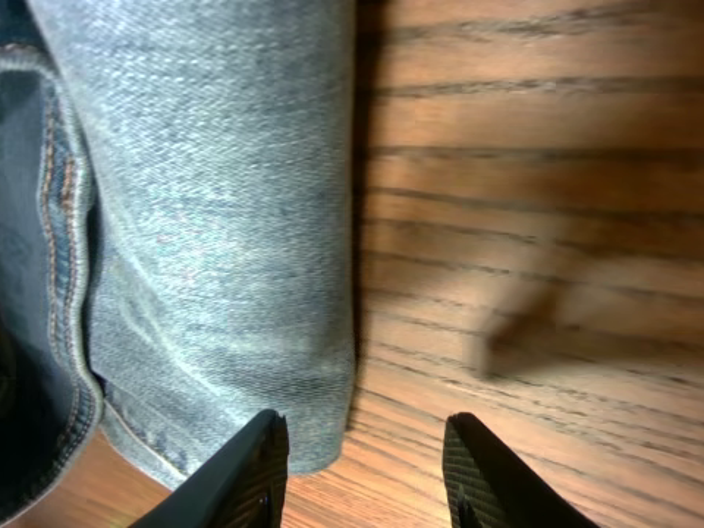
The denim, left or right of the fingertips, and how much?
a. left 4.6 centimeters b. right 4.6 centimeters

a

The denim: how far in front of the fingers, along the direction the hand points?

1.1 centimeters

